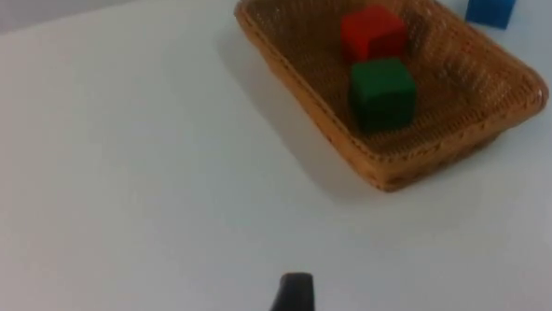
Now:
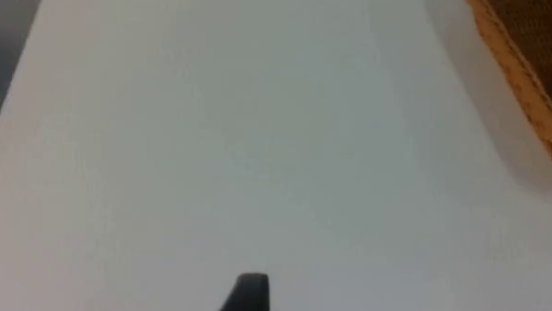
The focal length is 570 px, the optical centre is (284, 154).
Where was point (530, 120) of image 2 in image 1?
[330, 142]
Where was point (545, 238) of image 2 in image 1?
[365, 246]
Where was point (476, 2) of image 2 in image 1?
[261, 43]
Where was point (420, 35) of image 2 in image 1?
[219, 81]
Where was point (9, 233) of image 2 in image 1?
out of view
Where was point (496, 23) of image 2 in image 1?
[281, 61]
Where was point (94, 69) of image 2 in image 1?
out of view
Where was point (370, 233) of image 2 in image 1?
[209, 285]
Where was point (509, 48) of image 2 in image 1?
[297, 81]
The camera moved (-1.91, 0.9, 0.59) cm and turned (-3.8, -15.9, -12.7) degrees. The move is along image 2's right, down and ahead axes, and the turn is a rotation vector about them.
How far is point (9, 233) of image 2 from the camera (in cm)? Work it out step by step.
In image 1: out of view, so can't triangulate
Estimated depth ≈ 48.5 cm
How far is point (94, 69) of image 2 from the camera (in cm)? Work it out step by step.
In image 1: out of view, so can't triangulate
Estimated depth ≈ 61.7 cm
